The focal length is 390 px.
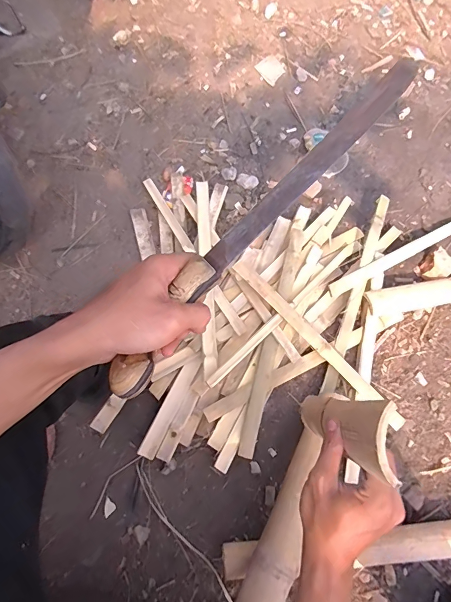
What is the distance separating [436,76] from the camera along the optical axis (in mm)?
1287

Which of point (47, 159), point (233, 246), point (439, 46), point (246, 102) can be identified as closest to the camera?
point (233, 246)

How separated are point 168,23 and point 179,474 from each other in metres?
1.42

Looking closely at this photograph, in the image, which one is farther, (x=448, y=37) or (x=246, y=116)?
(x=448, y=37)

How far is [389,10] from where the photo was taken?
139.8 cm

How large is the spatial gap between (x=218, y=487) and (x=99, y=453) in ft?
0.87

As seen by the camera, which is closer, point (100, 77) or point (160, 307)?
point (160, 307)

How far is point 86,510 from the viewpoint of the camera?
0.79m

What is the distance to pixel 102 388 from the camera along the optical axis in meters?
0.87

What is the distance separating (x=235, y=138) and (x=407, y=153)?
51.7 cm

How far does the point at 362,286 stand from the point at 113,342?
29.50 inches

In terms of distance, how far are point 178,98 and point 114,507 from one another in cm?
111.2

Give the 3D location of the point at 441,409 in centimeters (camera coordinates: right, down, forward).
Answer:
(49.5, 24.7, 89.1)

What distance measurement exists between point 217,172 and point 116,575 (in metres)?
0.97

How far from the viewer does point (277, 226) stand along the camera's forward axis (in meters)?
1.01

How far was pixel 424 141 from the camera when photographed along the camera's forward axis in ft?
3.87

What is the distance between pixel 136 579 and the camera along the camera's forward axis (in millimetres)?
754

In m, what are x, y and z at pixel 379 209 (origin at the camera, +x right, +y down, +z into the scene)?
(0.382, -0.226, 0.967)

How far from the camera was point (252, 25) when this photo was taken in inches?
52.91

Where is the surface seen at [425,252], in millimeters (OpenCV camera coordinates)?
(523, -126, 1017)

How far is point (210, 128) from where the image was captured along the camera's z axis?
1.15 meters

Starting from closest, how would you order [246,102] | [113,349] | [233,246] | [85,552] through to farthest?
1. [113,349]
2. [233,246]
3. [85,552]
4. [246,102]
